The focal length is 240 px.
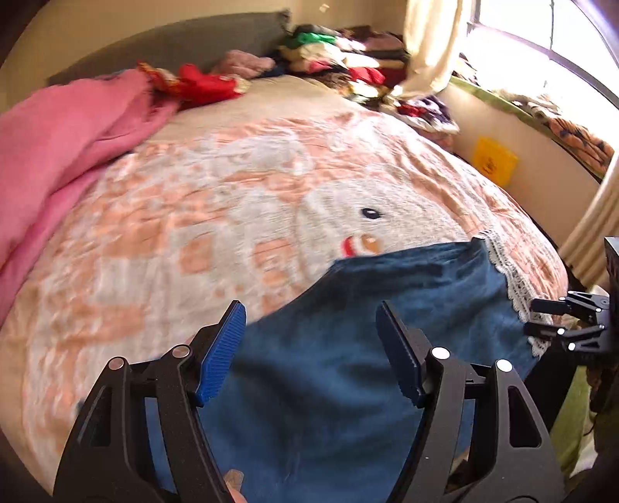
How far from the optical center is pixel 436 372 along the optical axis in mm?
64

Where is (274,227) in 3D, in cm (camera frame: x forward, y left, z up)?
(27.7, 3.9, 2.6)

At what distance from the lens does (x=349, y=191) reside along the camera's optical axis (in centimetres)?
33.9

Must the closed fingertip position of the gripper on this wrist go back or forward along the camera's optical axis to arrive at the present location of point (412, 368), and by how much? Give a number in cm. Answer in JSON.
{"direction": "back", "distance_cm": 6.3}

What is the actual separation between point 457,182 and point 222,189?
1.358 feet

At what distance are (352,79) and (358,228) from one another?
145.2cm

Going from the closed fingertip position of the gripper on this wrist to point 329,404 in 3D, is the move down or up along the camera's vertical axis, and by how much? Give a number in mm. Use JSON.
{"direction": "down", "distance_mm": 78}

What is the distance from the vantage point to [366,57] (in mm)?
1175

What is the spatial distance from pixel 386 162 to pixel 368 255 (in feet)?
0.801

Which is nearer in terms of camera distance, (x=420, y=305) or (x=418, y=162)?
(x=420, y=305)

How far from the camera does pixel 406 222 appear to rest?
0.301 m

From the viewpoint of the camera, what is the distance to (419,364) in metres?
0.067

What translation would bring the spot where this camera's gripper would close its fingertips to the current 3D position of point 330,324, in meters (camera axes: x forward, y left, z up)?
(0.058, -0.019, -0.026)

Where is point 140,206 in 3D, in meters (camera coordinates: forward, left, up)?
(0.286, 0.248, 0.064)

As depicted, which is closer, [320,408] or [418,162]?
[320,408]

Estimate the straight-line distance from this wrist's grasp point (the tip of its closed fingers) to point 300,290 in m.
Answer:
0.094

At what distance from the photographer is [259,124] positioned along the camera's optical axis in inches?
19.49

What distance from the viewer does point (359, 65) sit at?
1201 mm

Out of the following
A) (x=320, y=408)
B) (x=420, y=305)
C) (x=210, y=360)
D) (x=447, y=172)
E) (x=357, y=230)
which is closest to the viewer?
(x=210, y=360)

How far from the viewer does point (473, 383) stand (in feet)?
0.190

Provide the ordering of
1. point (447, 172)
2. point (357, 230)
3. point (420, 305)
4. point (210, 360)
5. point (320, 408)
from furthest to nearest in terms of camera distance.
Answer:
point (447, 172) > point (357, 230) > point (420, 305) > point (320, 408) > point (210, 360)

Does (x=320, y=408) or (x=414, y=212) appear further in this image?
(x=414, y=212)

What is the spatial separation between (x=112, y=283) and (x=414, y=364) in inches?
11.54

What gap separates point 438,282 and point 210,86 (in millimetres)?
930

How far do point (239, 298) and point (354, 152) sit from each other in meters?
0.355

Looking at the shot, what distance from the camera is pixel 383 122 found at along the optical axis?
59.0 centimetres

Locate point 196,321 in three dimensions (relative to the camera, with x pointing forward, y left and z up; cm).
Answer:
(19.3, 10.1, -6.5)
